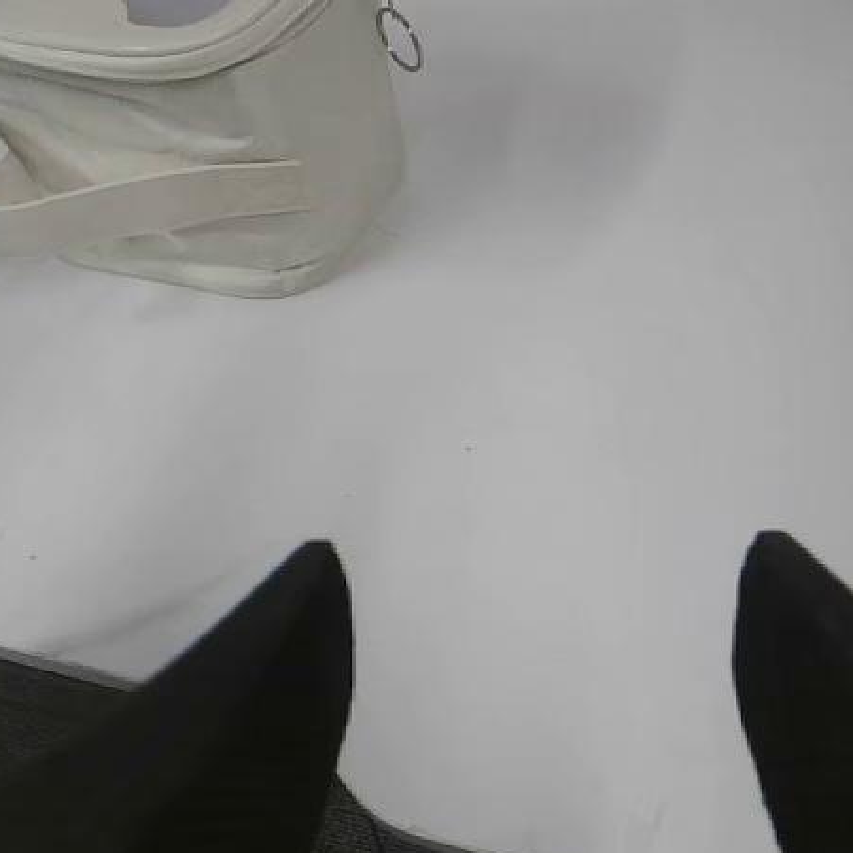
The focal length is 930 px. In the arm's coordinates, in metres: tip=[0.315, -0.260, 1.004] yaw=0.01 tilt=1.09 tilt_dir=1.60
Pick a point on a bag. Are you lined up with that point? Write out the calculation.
Bag: at (195, 159)
Spot straight below the gripper: below the image
Gap right in the image ≈ -0.143 m
Gap up in the image ≈ 0.270 m
Image right, in the arm's axes = (cos(yaw), sin(yaw)) = (cos(0.01), sin(0.01)) = (1.000, 0.010)
Image up, in the arm's axes = (-sin(yaw), cos(yaw)) = (-0.010, 1.000)
Move = gap right × image right + gap up × image up = -0.143 × (1.000, 0.010) + 0.270 × (-0.010, 1.000) = (-0.146, 0.269) m
New position = tip + move = (0.315, -0.260) + (-0.146, 0.269) = (0.169, 0.009) m
Distance to move = √((-0.146)² + 0.269²) = 0.306 m
Lined up (within 0.02 m)? 0.306 ≥ 0.02, so no
